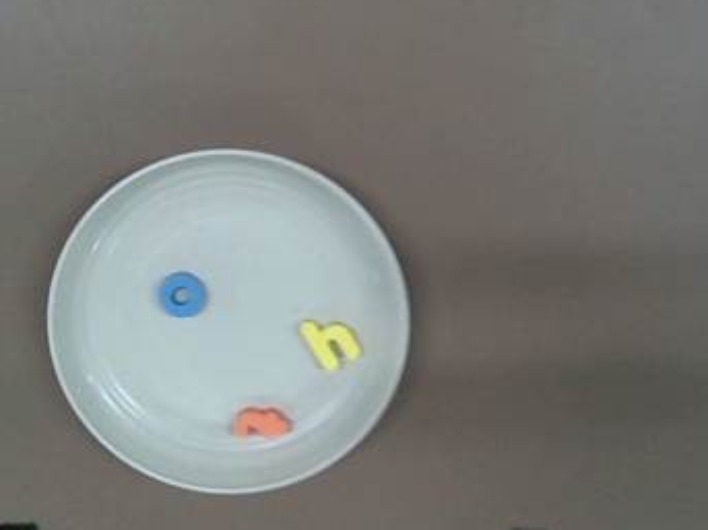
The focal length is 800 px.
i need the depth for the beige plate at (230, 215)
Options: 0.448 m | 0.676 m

0.448 m

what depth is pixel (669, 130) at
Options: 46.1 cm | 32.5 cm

46.1 cm

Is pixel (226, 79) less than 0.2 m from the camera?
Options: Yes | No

No

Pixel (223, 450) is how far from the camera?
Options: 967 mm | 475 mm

475 mm

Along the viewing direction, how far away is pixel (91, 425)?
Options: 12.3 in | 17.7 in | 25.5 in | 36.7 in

17.7 in

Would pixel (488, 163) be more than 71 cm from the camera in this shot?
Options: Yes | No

No

